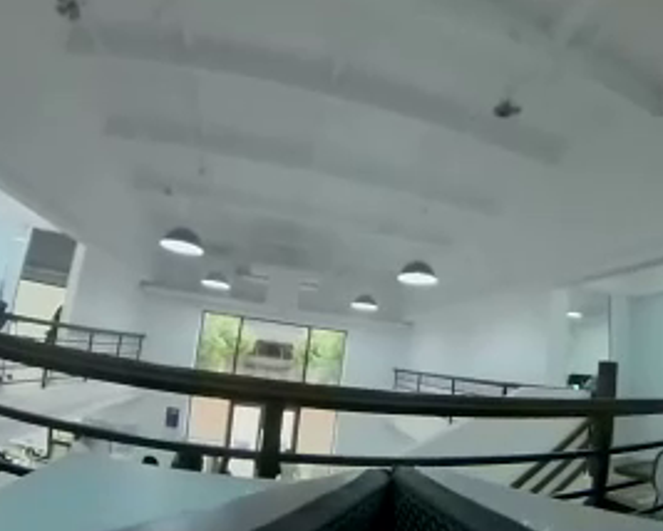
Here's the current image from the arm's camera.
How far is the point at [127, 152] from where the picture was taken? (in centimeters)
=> Depth: 491.7 centimeters.
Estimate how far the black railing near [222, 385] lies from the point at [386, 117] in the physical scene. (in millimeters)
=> About 3558 millimeters apart.
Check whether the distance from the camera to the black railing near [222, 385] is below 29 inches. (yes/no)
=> No.
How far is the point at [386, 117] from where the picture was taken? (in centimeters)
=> It's about 392.5 centimeters away.
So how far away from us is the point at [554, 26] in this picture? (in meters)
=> Somewhere near 2.353 meters.
